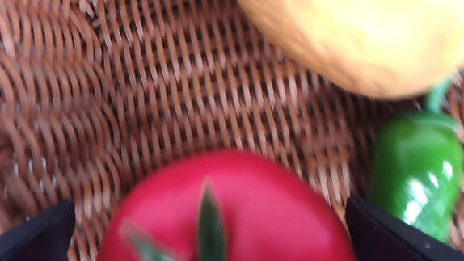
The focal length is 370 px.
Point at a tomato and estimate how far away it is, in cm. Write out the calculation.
Location: (288, 242)
Opposite edges: (107, 231), (345, 231)
Size in the image = 345 − 107 = 238 px
Real size ≈ 6.9 cm
Depth = focal length × real size / size in the image = 370 × 6.9 / 238 = 10.7 cm
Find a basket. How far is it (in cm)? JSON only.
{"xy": [107, 58], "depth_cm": 17.3}
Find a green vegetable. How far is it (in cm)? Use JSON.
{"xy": [417, 167], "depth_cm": 13.7}
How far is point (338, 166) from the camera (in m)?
0.17
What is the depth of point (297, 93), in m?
0.17
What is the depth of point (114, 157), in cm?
17.1
